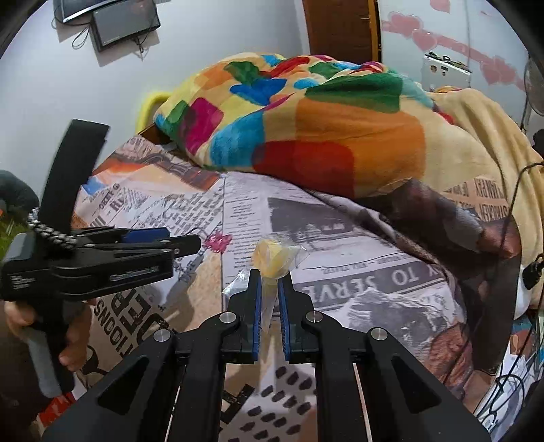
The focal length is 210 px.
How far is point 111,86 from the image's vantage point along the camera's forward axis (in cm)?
73.1

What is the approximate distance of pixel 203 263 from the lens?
20.4 cm

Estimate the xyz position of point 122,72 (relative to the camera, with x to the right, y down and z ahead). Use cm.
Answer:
(-81.7, -87.4, 73.9)

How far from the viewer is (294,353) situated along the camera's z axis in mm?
65

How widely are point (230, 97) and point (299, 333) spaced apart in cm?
56.7

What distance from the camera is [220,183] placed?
0.926ft

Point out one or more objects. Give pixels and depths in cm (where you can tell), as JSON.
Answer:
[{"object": "beige blanket", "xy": [476, 143]}, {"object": "pink wrapper", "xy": [217, 242], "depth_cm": 21.8}, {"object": "dark screen", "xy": [125, 24]}]

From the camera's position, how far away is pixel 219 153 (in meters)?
0.399

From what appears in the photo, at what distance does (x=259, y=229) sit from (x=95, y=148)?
0.170 meters

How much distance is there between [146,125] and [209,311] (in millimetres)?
1267

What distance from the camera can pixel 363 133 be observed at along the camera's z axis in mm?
234

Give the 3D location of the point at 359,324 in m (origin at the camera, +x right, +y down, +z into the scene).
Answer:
(0.074, 0.078, 0.141)

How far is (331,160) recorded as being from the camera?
0.847 feet

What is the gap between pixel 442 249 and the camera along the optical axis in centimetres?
17.5

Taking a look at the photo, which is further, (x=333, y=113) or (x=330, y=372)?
(x=333, y=113)

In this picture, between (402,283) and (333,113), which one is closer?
(402,283)

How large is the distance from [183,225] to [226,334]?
19.7 cm

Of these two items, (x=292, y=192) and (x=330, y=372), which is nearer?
(x=330, y=372)
